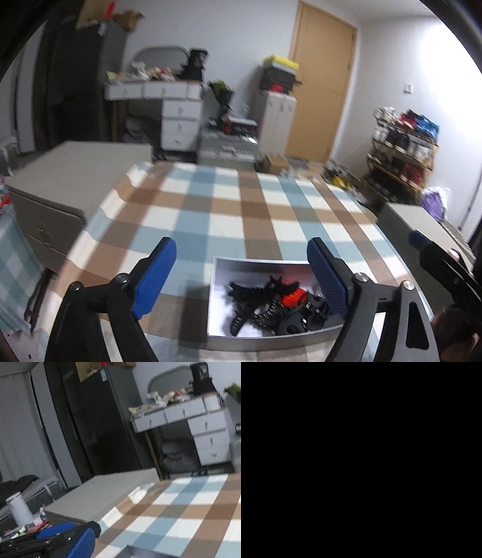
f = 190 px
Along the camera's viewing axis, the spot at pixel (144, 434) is 2.15 metres out.
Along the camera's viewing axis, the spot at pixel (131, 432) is 2.10 metres out.
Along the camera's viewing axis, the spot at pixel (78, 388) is 2.42 metres out.
